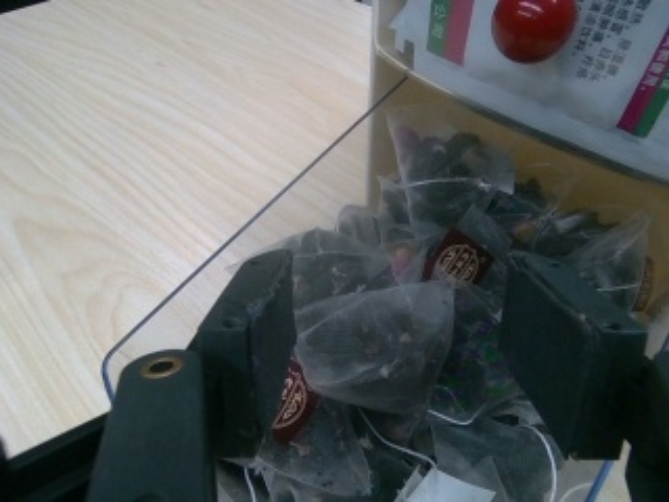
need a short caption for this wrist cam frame Gripper over a container of tea bags
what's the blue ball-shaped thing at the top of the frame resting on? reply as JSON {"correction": "the ball-shaped thing is red, not blue", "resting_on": "a white printed packet or label with green and pink edges"}
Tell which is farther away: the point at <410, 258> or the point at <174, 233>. Between the point at <410, 258> and the point at <174, 233>, the one lying at greater depth is the point at <174, 233>.
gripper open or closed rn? The gripper is open, with a clear gap between its two dark fingers.
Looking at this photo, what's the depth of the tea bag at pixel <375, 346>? The tea bag at pixel <375, 346> is at a depth of 0.128m.
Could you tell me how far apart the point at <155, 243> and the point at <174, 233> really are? As the crow flies, the point at <155, 243> to the point at <174, 233> is 0.011m.
